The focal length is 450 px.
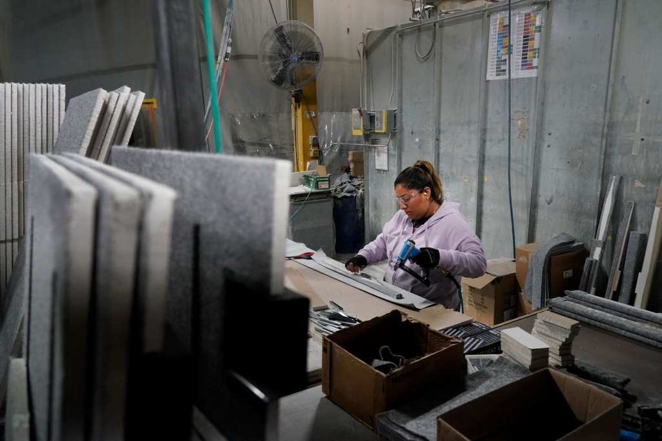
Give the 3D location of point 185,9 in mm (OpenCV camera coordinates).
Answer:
(-183, -267, 567)

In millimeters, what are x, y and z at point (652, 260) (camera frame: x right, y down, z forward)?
(1808, 227, 2523)

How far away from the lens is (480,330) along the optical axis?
1626 mm

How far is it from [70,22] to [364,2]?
10.8 ft

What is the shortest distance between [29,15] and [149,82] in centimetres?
105

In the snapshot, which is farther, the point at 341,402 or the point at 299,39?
the point at 299,39

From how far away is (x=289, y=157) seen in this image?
539 centimetres

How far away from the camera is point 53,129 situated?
1.64 metres

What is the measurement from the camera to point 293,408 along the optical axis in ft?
4.11

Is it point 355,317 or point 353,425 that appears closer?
point 353,425

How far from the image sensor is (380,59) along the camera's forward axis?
4395 mm

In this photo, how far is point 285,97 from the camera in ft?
17.0

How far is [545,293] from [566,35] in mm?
1641

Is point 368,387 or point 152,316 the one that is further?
point 368,387

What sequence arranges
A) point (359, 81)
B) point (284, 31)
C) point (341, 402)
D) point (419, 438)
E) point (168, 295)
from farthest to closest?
1. point (359, 81)
2. point (284, 31)
3. point (341, 402)
4. point (419, 438)
5. point (168, 295)

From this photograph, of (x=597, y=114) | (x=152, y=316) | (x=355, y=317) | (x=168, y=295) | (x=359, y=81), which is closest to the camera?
(x=152, y=316)

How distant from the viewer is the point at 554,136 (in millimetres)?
3021

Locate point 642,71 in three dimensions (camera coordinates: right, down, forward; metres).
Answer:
(1.75, -0.84, 2.52)

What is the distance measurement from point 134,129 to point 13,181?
727 mm

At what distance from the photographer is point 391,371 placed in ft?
3.64

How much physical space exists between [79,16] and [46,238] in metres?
4.46

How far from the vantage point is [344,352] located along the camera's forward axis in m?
1.19

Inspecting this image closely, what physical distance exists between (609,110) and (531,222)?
2.96 ft
